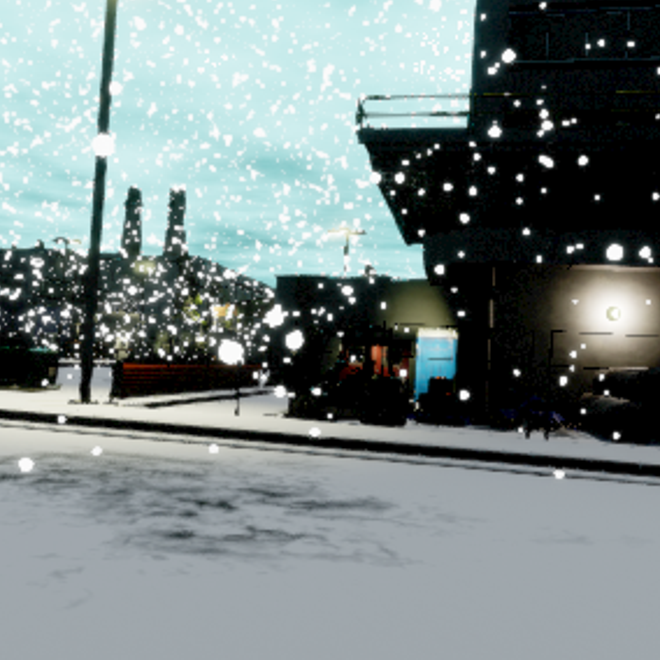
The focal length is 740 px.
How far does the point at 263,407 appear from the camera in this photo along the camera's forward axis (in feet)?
67.6

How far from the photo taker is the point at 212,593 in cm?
463

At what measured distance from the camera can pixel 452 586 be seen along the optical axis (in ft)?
17.1

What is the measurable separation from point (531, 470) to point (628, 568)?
17.5ft

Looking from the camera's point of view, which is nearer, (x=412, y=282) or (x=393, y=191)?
(x=393, y=191)

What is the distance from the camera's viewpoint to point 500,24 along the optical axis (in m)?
23.4

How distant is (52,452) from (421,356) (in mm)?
20543

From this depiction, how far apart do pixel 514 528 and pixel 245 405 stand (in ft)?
47.3

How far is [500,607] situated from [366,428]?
9.61 m

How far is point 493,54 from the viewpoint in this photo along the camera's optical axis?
23420 millimetres

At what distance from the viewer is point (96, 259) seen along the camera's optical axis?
1603 cm

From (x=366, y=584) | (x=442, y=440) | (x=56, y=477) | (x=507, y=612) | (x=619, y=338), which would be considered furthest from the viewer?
(x=619, y=338)

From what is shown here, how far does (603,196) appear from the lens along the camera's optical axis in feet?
74.9

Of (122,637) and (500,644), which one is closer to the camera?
(122,637)

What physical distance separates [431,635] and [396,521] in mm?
3032

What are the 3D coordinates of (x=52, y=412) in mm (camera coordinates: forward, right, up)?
(13304, -5081, -1524)

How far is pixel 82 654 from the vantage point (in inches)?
140

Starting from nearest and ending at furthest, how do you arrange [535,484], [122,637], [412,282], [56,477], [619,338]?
[122,637]
[56,477]
[535,484]
[619,338]
[412,282]

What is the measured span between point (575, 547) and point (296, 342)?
3742 millimetres

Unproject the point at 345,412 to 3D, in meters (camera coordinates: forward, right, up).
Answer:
(16.06, 0.29, -1.81)

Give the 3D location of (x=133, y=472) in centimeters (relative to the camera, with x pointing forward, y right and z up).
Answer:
(903, -243, -177)

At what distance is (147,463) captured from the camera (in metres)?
9.84
